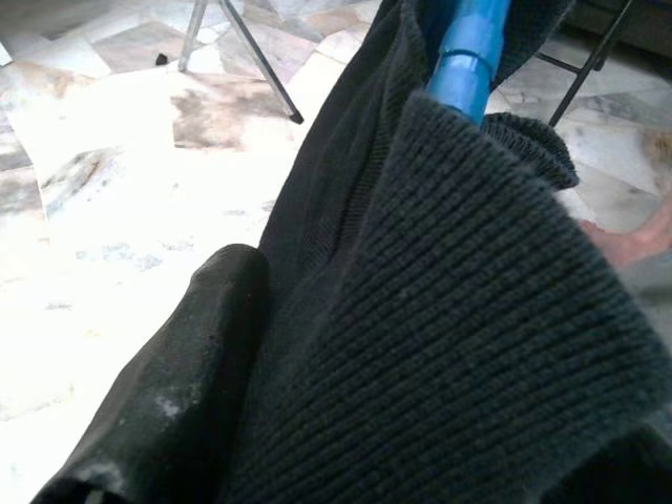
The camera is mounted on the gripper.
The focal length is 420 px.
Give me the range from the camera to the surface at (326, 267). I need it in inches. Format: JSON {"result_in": 3}
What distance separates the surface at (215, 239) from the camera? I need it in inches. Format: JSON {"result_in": 33}
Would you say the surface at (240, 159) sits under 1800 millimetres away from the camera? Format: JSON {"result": true}
